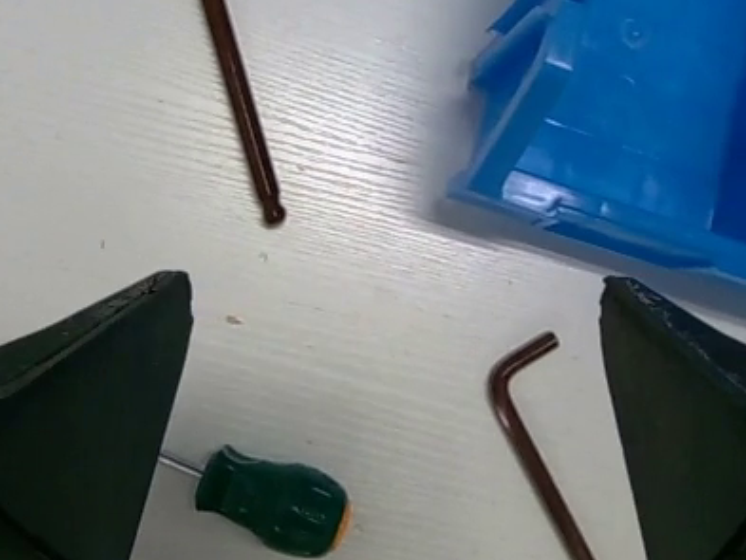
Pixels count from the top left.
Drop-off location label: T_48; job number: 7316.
- How far ahead of the fingertips, along the gripper's axis, is the screwdriver at (276, 500)?
- approx. 14 mm
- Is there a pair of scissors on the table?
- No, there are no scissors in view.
- By how much, and which way, is the screwdriver at (276, 500) off to the side of the gripper?
- left by 50 mm
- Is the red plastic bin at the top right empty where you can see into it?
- The plastic bin at the top right is blue, not red, and no items can be seen in the visible part.
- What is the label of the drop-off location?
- T_48
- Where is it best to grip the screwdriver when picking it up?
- Around its thick handle.
